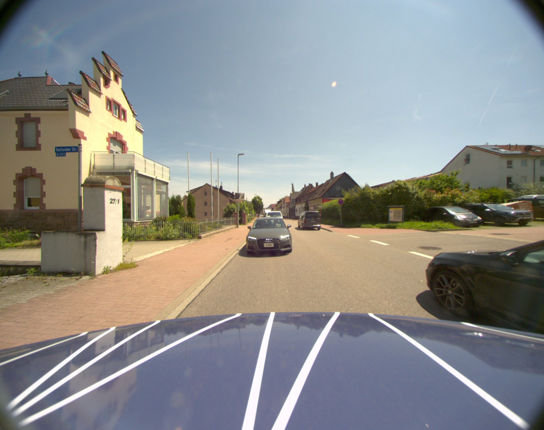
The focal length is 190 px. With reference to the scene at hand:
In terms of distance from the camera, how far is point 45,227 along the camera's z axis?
38.4 ft

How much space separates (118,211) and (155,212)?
10620 mm

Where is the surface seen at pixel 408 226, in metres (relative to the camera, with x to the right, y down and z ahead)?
(10.76, 0.71, 15.12)

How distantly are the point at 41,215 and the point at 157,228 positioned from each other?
254 inches

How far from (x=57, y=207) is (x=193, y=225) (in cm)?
851

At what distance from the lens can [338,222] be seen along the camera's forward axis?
70.1ft

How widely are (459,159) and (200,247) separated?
52.1 m

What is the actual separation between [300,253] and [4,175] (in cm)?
1852

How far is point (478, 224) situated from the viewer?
44.7 feet

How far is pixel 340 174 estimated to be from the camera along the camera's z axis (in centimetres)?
3920

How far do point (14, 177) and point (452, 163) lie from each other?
6112 centimetres

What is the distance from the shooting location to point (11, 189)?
11772mm

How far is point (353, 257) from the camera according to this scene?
7098mm

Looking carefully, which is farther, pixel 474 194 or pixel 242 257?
pixel 474 194

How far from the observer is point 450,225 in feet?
44.5

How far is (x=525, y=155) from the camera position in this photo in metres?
31.6

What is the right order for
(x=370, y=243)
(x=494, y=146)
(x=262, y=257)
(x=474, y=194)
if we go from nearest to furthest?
(x=262, y=257), (x=370, y=243), (x=474, y=194), (x=494, y=146)

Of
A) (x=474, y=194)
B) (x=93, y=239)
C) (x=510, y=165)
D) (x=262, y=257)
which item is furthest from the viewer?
(x=510, y=165)

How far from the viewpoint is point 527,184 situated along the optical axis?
104 feet

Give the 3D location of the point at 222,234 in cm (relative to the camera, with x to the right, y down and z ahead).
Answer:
(-401, 135, 1517)

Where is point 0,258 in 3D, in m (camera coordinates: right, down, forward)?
(-11.54, 1.77, 8.07)

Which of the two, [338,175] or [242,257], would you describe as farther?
[338,175]
